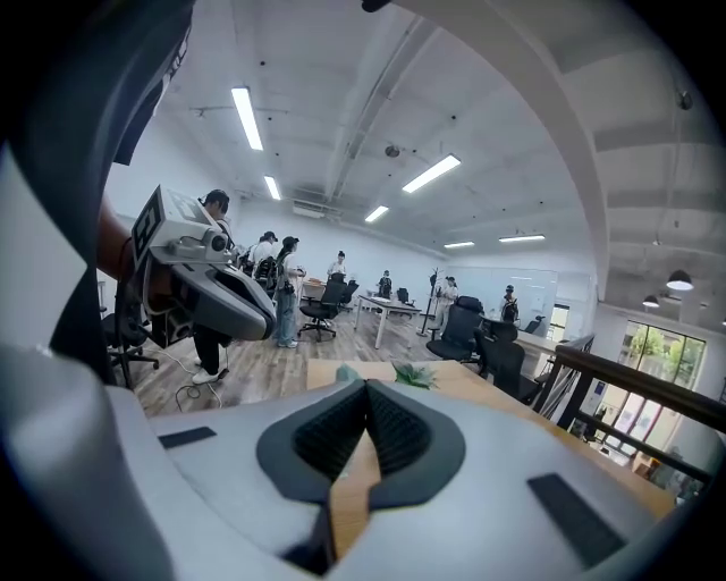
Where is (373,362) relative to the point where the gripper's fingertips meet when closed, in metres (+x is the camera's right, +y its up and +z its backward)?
(0.052, -0.262, -0.650)

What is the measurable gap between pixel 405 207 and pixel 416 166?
5.831ft

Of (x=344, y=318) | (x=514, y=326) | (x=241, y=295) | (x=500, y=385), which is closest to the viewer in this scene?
(x=241, y=295)

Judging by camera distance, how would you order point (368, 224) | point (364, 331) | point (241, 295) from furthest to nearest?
1. point (368, 224)
2. point (364, 331)
3. point (241, 295)

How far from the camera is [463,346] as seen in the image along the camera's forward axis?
2085 mm

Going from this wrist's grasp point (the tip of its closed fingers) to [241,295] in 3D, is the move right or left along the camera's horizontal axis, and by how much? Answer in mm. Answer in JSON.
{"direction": "left", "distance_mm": 112}

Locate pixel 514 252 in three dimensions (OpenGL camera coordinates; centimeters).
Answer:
(459.0, 127.2, -415.6)

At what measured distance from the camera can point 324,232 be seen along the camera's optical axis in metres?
4.969

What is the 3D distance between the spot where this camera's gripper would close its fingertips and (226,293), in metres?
0.117

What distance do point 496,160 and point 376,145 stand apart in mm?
2241

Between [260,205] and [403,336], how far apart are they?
5.543 metres

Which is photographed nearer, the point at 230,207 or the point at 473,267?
the point at 230,207

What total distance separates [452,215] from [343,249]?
351.5 cm

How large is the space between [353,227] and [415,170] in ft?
8.341

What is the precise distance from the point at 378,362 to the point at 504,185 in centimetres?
440.8

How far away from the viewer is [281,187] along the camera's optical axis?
4.117 m

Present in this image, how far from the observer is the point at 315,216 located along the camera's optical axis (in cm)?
479.4

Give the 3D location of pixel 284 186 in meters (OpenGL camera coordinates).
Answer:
(-2.230, 3.009, -4.077)

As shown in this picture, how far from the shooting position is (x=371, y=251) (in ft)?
17.525

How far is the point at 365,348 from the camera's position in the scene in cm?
278.8

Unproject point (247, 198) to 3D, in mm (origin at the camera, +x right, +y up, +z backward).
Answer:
(-3576, 2966, -4277)

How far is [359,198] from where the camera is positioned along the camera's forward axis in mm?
4610

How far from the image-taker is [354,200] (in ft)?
15.641

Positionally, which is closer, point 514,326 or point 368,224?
point 514,326

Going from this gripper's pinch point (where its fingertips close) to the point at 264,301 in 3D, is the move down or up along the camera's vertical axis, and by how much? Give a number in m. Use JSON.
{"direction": "up", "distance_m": 0.046}

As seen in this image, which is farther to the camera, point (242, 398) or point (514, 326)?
point (242, 398)

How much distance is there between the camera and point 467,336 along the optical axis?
208.0 cm
